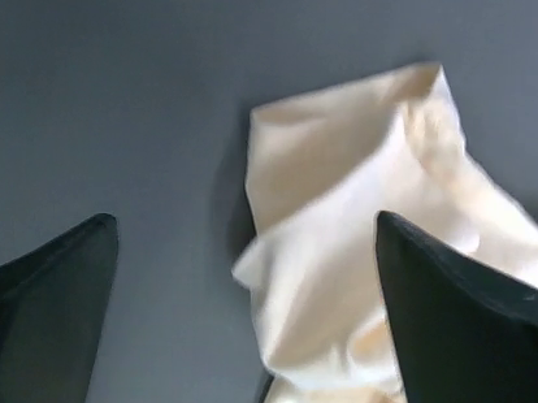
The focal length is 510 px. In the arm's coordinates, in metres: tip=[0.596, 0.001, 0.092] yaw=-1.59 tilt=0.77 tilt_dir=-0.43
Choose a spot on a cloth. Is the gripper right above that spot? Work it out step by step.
Cloth: pixel (345, 152)
Spot straight below the gripper: (188, 180)
Gap right in the picture: about 0.066 m
Gap up in the picture: about 0.009 m
Picture right, in the arm's axes = (cos(yaw), sin(yaw)) = (cos(-1.59), sin(-1.59)) = (-0.019, -1.000)
Picture up, in the arm's axes = (-sin(yaw), cos(yaw)) = (1.000, -0.019)
Move = gap right * picture right + gap up * picture up = 0.066 * (-0.019, -1.000) + 0.009 * (1.000, -0.019) = (0.008, -0.066) m
Target = tip + move = (0.596, 0.001) + (0.008, -0.066) = (0.604, -0.065) m
Length of the move = sqrt(0.008^2 + (-0.066)^2) = 0.066 m
Lined up (within 0.02 m)? 0.066 >= 0.02, so no
